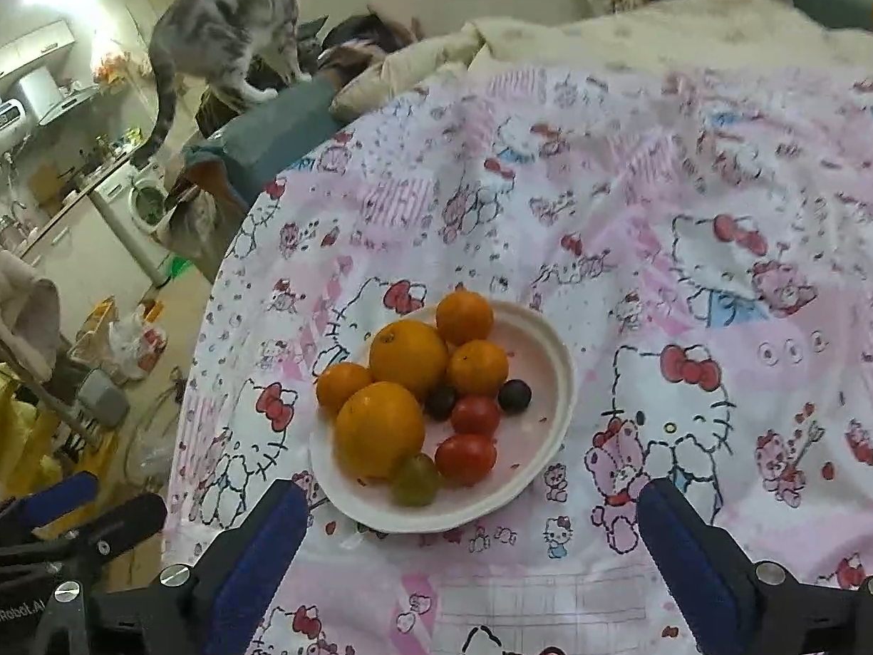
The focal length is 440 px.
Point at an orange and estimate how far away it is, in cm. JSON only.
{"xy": [380, 427], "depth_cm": 27.4}
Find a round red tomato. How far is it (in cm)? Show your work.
Location: (463, 460)
Edge pixels: (435, 459), (495, 459)
Size in pixels = 495 - 435 = 60 px
Real size ~ 3.8 cm
Distance from the camera = focal length * real size / size in pixels = 440 * 3.8 / 60 = 27.9 cm
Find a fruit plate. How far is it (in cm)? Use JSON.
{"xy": [527, 440], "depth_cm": 28.1}
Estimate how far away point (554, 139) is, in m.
0.531
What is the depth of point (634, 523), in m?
0.222
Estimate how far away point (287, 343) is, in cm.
40.1
